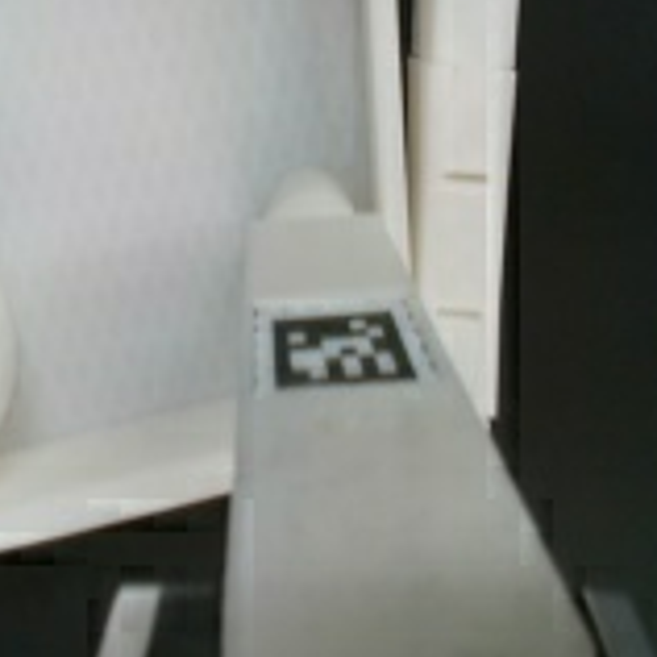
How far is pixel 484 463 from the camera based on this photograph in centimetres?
7.6

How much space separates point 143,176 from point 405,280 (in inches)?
3.57

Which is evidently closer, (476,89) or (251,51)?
(476,89)

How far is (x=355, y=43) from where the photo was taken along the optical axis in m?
0.18

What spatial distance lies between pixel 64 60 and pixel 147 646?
12.4 centimetres

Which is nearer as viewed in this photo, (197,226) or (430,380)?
(430,380)

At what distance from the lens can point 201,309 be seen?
0.628 ft

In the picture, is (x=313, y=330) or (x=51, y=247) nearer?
(x=313, y=330)

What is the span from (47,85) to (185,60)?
3.8cm

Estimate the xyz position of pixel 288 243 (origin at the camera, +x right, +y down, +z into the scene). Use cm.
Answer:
(-0.9, -1.1, 14.4)

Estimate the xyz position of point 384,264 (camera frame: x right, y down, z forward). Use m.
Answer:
(0.011, -0.007, 0.134)

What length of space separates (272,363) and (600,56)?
137mm

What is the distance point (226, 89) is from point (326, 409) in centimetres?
11.1

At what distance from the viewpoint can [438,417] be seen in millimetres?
82

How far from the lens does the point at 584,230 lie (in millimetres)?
196

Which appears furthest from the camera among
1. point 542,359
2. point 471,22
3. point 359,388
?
point 542,359

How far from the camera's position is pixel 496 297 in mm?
168

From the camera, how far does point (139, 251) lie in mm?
188

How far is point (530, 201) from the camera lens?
0.19m

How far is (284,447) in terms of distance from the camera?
0.08 meters

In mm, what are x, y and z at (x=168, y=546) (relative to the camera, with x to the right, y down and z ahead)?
(-49, 38, 204)

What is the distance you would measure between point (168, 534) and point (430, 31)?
115mm

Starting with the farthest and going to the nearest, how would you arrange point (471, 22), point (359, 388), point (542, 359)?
point (542, 359) → point (471, 22) → point (359, 388)
